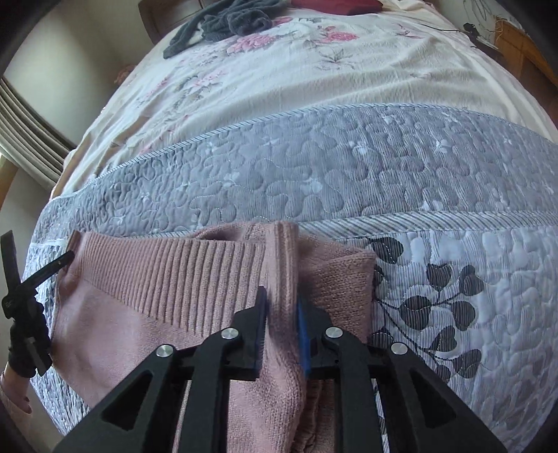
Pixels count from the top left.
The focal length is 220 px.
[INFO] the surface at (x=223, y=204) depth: 21.6 cm
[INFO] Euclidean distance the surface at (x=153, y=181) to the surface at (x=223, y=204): 17.6 cm
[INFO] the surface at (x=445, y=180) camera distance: 13.9 cm
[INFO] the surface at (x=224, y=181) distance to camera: 22.8 cm
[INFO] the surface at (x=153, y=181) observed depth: 29.6 cm
